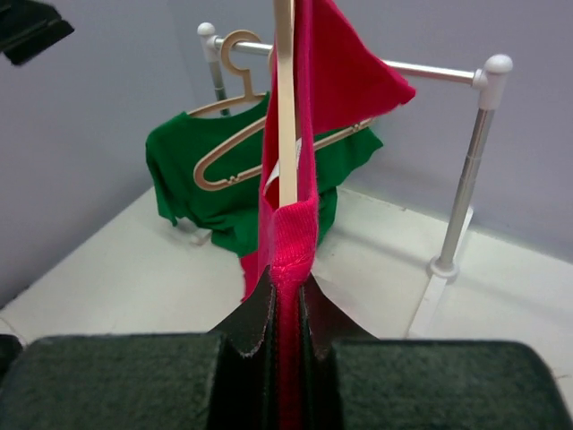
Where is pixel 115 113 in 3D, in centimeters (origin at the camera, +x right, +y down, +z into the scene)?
(-45.3, -27.4, 89.1)

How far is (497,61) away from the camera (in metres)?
0.419

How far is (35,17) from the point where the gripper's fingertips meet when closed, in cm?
36.5

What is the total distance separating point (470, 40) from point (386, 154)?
300mm

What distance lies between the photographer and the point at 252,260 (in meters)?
0.769

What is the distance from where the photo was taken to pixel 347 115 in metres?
0.251

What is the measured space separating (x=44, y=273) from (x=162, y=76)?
1.962ft

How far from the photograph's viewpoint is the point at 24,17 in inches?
12.68

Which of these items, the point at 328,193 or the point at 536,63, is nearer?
the point at 536,63

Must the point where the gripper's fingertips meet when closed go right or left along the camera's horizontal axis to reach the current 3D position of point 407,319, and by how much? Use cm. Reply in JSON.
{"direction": "right", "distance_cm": 21.9}

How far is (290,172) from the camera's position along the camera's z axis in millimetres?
130

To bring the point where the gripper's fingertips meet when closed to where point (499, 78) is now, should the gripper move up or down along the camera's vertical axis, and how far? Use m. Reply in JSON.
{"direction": "up", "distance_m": 0.191}

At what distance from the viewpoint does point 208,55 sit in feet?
2.135

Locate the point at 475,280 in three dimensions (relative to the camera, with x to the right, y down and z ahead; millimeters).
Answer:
(370, 122, 709)

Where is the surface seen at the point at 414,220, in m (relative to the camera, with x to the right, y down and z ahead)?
(0.287, 0.000, 0.833)

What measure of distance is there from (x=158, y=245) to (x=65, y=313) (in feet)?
0.782

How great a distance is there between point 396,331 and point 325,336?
633 mm

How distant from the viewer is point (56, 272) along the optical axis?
0.827m

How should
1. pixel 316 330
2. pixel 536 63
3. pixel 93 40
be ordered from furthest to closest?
pixel 93 40
pixel 536 63
pixel 316 330

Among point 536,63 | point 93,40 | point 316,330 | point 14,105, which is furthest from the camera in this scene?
point 93,40

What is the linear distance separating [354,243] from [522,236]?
370 mm

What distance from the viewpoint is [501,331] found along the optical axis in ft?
2.083

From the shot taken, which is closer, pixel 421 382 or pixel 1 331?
pixel 421 382

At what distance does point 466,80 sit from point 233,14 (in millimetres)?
593

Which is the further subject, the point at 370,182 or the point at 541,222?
the point at 370,182

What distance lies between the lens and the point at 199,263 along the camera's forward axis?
31.73 inches

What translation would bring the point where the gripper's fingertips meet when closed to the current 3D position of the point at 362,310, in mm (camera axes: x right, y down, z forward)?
(136, 158, 541)
